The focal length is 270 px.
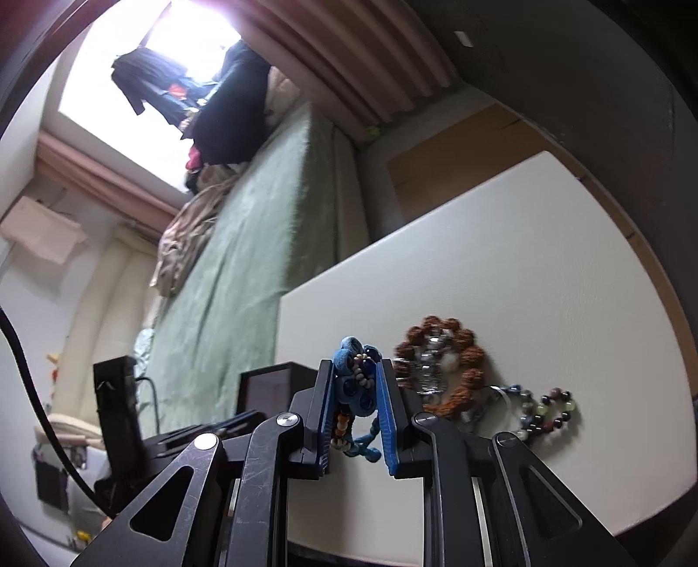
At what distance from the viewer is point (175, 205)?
5.703 ft

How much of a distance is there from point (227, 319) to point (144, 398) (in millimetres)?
1066

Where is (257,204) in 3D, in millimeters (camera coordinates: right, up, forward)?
(-309, 313, 799)

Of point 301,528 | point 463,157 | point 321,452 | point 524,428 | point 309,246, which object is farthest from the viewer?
point 463,157

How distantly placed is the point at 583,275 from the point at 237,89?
5.627 feet

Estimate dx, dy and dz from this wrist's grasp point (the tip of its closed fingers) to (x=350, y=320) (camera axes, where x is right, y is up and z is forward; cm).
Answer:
(-0.3, 1.3, 18.4)

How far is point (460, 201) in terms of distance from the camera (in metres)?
0.274

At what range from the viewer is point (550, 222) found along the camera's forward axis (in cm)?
19.2

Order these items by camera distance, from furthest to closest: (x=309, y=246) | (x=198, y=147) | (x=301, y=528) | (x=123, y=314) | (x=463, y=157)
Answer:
(x=123, y=314)
(x=198, y=147)
(x=463, y=157)
(x=309, y=246)
(x=301, y=528)

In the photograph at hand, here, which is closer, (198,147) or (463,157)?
(463,157)

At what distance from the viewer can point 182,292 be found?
3.682 feet

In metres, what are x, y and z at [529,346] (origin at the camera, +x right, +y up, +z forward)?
(0.137, -0.036, 0.174)

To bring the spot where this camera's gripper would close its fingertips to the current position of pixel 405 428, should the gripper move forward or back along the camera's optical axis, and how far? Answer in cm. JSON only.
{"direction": "back", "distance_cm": 5.7}

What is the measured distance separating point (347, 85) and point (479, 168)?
2.952ft

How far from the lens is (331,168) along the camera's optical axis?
0.912 meters

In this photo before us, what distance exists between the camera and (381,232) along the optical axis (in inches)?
40.67

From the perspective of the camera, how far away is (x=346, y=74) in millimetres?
1050

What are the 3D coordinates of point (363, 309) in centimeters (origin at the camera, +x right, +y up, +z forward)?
(1.3, -1.0, 30.8)

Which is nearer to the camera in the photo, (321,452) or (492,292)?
(321,452)

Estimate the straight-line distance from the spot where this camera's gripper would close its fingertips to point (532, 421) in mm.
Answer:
136

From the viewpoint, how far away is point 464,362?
19.4 centimetres

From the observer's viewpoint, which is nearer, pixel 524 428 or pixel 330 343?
pixel 524 428

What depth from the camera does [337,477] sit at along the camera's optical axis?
0.757 ft

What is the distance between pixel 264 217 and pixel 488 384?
2.227ft

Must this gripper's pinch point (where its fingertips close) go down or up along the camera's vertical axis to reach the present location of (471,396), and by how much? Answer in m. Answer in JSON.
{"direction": "down", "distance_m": 0.037}

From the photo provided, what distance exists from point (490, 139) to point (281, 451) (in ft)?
3.912

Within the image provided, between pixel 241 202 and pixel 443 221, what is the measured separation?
0.966 metres
